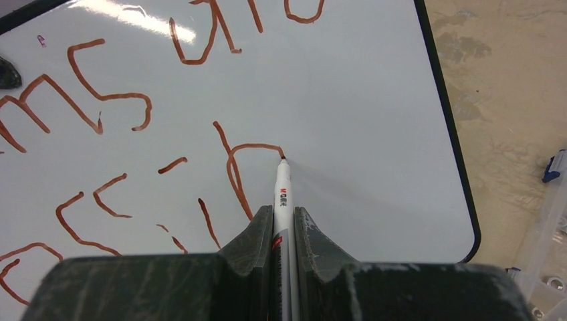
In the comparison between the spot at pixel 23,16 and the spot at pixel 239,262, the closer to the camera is the spot at pixel 239,262.
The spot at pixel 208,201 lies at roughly 0.166 meters from the camera.
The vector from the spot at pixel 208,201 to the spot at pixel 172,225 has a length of 0.023 meters.
